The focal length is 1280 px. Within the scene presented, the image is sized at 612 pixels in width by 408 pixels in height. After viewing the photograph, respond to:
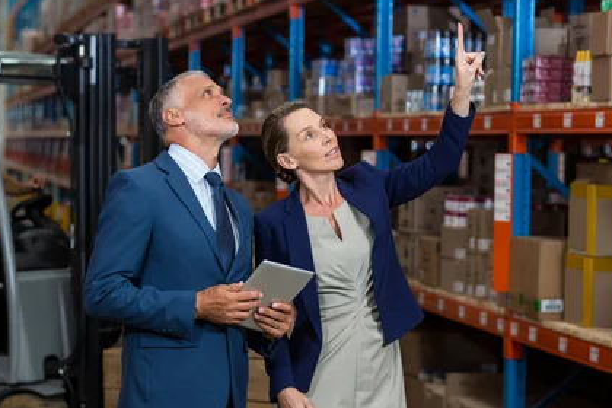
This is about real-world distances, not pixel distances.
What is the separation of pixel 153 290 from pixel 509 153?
2733 mm

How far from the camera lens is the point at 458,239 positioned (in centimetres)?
631

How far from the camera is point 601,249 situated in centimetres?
503

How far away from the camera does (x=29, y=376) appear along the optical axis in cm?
599

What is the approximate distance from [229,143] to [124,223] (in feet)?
25.3

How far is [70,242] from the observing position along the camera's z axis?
6.38 metres

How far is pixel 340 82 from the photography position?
25.9 feet

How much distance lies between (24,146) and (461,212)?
22.6 meters

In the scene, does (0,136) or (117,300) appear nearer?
(117,300)

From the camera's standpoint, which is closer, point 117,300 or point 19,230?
point 117,300

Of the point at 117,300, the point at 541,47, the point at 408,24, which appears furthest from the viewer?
the point at 408,24

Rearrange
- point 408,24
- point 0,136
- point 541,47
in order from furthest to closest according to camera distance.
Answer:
1. point 0,136
2. point 408,24
3. point 541,47

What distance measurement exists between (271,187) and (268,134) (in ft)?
19.7

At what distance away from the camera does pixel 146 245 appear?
10.5 ft

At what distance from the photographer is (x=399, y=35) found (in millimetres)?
7297

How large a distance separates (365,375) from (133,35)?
1003 cm

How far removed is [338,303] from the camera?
3557mm

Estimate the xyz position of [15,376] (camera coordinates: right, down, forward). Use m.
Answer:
(-1.36, 0.81, 5.95)

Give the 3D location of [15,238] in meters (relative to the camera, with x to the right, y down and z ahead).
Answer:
(-1.42, 0.17, 6.19)

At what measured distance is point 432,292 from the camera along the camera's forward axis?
6.55 meters

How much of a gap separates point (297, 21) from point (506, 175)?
3330 millimetres

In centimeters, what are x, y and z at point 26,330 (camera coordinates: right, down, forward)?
(-131, 59, 596)
